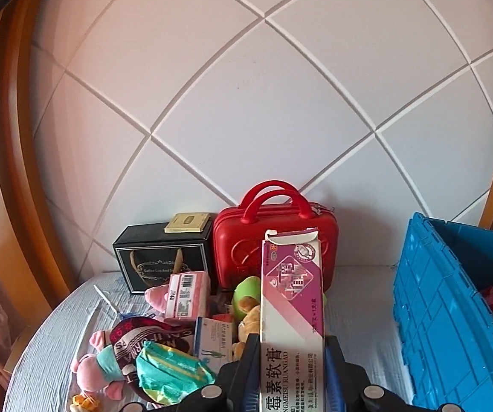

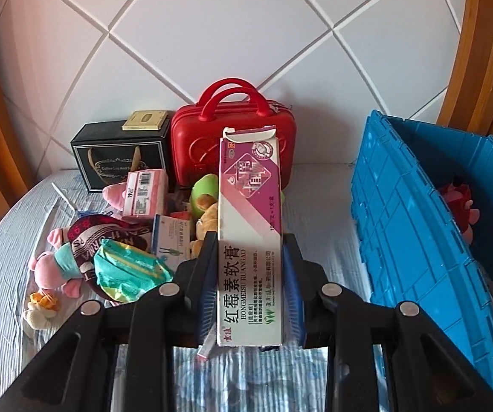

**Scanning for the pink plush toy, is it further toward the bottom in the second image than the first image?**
No

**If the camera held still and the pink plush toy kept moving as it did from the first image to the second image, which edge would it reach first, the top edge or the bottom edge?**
The top edge

